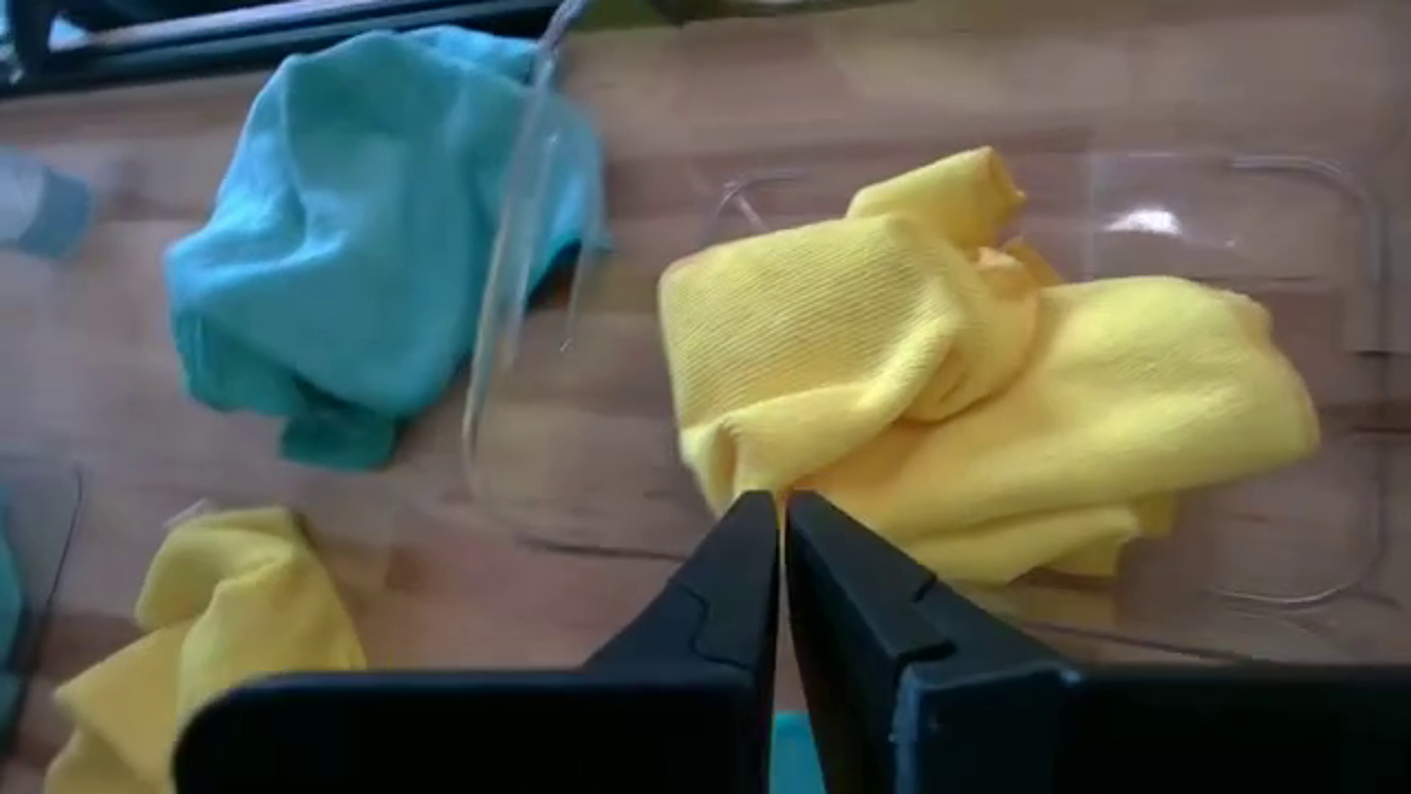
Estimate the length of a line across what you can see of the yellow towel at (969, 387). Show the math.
Real size ≈ 15.7 cm
Edges: (703, 489), (1224, 291)
Apparent size = sqrt((1224 - 703)^2 + (489 - 291)^2) = 557 px
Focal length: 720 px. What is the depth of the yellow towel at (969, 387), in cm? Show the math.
Distance = focal length * real size / apparent size = 720 * 15.7 / 557 = 20.3 cm
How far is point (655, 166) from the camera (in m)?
0.320
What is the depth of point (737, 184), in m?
0.305
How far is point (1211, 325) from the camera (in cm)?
19.4
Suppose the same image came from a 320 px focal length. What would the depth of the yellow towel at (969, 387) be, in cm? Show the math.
Distance = focal length * real size / apparent size = 320 * 15.7 / 557 = 9.0 cm
